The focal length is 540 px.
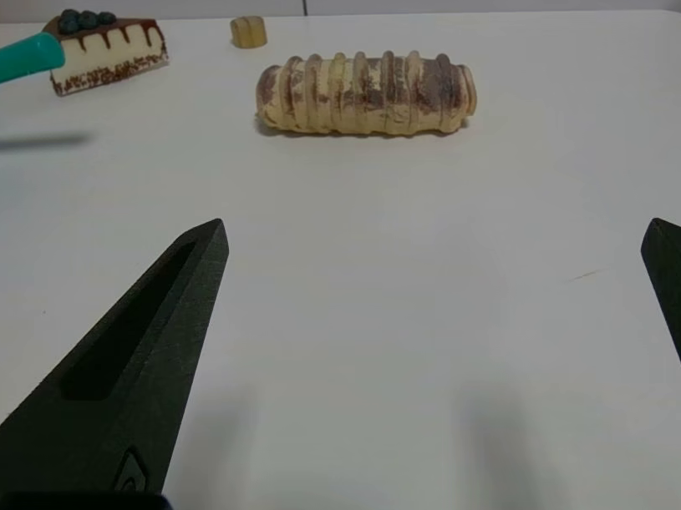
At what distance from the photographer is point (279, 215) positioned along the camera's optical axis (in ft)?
1.054

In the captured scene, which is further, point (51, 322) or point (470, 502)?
point (51, 322)

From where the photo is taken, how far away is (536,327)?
0.240 metres

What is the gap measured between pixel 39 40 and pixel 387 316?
0.860ft

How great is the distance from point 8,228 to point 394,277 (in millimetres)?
231

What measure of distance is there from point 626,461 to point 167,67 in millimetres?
481

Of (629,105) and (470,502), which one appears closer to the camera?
(470,502)

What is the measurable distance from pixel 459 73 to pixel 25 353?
297mm

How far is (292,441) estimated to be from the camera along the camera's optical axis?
20.9cm

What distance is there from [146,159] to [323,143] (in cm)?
12.2

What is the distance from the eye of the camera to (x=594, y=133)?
367 mm

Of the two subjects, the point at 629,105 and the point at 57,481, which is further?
the point at 629,105

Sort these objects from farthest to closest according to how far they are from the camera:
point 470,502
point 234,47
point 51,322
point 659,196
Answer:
point 234,47, point 659,196, point 51,322, point 470,502

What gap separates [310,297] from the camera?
268mm

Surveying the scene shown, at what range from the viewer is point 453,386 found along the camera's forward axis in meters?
0.221

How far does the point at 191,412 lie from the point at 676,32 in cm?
55.3

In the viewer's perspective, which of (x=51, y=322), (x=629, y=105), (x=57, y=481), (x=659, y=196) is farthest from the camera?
(x=629, y=105)

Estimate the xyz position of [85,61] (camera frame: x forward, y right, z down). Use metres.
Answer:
(0.467, -0.210, -0.161)

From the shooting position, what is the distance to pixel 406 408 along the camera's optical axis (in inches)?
8.49

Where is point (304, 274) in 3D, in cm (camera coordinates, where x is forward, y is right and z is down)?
(28.1, -1.8, 1.0)

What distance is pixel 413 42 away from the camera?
20.51 inches

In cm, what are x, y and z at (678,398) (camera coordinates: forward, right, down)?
(20.6, 13.6, 5.8)

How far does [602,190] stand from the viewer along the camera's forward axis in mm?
315
